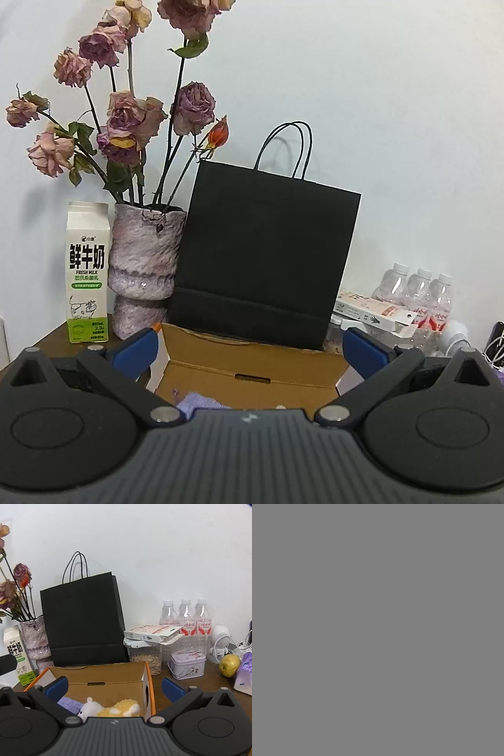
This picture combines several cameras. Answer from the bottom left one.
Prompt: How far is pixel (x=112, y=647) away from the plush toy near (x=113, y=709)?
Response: 19.6cm

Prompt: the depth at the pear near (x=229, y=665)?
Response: 33.1cm

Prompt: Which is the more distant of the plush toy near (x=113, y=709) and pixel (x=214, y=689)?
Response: pixel (x=214, y=689)

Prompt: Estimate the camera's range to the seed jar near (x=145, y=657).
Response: 42.7cm

